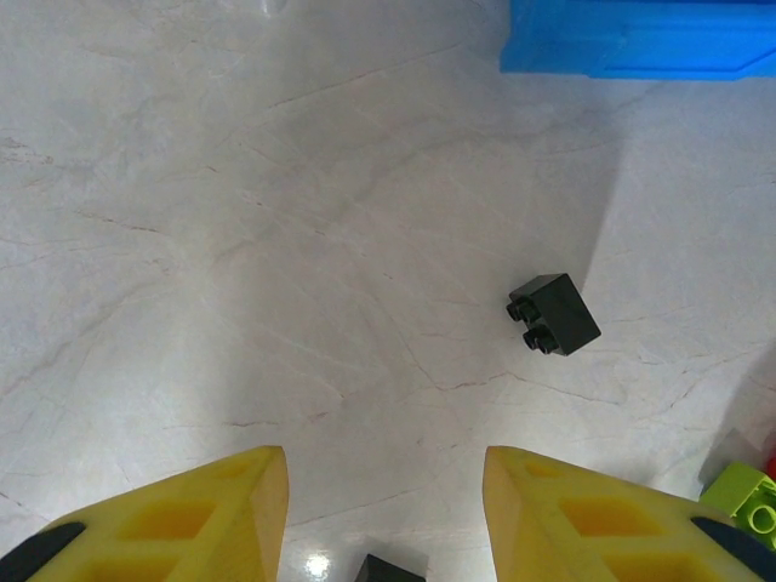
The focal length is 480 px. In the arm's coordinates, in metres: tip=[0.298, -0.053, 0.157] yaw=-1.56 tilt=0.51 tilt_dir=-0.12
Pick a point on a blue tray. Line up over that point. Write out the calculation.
Blue tray: at (631, 49)
Spot straight below the gripper: (362, 378)
Error right in the image ≈ 0.112 m
Error up in the image ≈ 0.143 m
Image right, in the arm's axes = (cos(yaw), sin(yaw)) = (cos(-1.56), sin(-1.56)) = (0.011, -1.000)
Image up, in the arm's axes = (-sin(yaw), cos(yaw)) = (1.000, 0.011)
Move = error right × image right + error up × image up = 0.112 × (0.011, -1.000) + 0.143 × (1.000, 0.011) = (0.144, -0.110) m
Target = tip + move = (0.298, -0.053) + (0.144, -0.110) = (0.442, -0.163) m
Length of the move = √(0.144² + (-0.110)²) = 0.181 m
Lined up to begin with (within 0.02 m)? 0.181 ≥ 0.02, so no
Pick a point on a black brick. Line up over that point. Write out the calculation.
Black brick: at (554, 314)
Spot straight below the gripper: (362, 378)
Error right in the image ≈ 0.082 m
Error up in the image ≈ 0.031 m
Image right, in the arm's axes = (cos(yaw), sin(yaw)) = (cos(-1.56), sin(-1.56)) = (0.011, -1.000)
Image up, in the arm's axes = (-sin(yaw), cos(yaw)) = (1.000, 0.011)
Move = error right × image right + error up × image up = 0.082 × (0.011, -1.000) + 0.031 × (1.000, 0.011) = (0.032, -0.082) m
Target = tip + move = (0.298, -0.053) + (0.032, -0.082) = (0.330, -0.135) m
Length of the move = √(0.032² + (-0.082)²) = 0.088 m
Lined up to begin with (within 0.02 m)? 0.088 ≥ 0.02, so no
